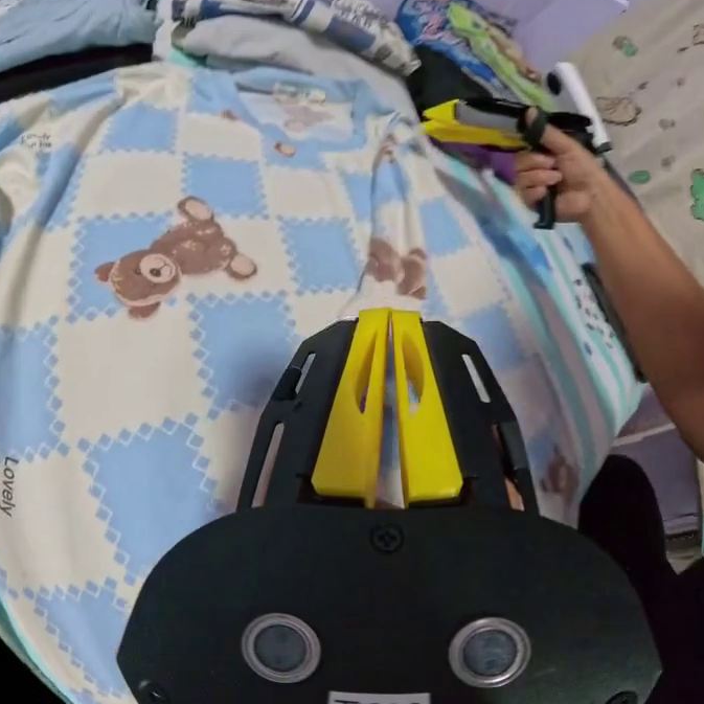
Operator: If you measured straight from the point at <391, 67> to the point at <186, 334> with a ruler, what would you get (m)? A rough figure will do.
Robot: 0.53
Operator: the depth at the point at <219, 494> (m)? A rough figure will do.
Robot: 0.16
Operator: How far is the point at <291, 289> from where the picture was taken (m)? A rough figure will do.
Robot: 0.24
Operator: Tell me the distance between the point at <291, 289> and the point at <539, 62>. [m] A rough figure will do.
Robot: 1.85
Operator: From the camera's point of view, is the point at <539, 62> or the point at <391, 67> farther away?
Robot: point at <539, 62>
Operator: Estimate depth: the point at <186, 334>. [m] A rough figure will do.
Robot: 0.19
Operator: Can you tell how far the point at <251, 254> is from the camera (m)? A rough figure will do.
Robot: 0.23
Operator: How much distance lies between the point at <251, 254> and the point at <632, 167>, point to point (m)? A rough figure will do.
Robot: 1.43
